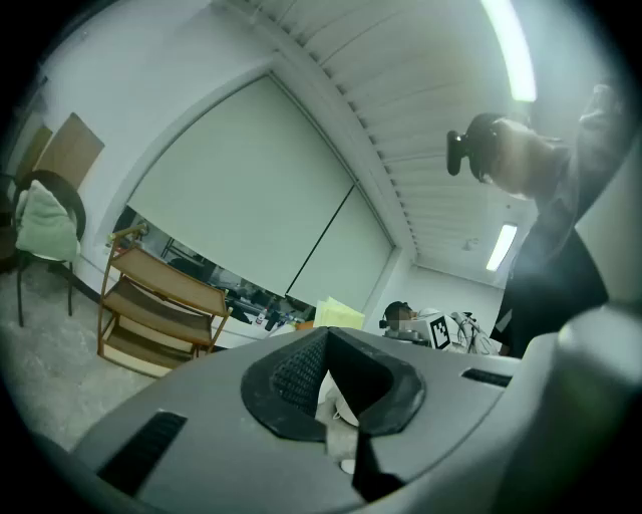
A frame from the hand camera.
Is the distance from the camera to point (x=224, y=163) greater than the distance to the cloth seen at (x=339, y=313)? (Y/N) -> Y.
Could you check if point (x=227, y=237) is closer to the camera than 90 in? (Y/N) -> Y.
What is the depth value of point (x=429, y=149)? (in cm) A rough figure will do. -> 127 cm.
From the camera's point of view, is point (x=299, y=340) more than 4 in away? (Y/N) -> N.
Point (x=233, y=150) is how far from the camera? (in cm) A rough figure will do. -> 103 cm.
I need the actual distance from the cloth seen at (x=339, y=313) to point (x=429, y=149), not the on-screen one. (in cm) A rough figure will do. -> 201 cm.
